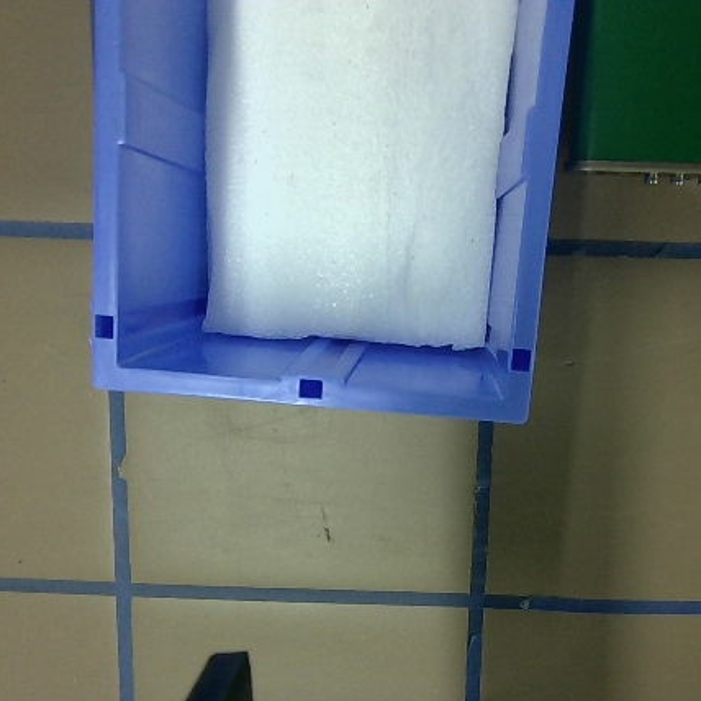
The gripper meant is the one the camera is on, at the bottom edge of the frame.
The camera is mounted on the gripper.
Q1. Robot, is the blue bin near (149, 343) under 6 in from your finger tips? Write 1 for yes and 0 for no.
A1. 0

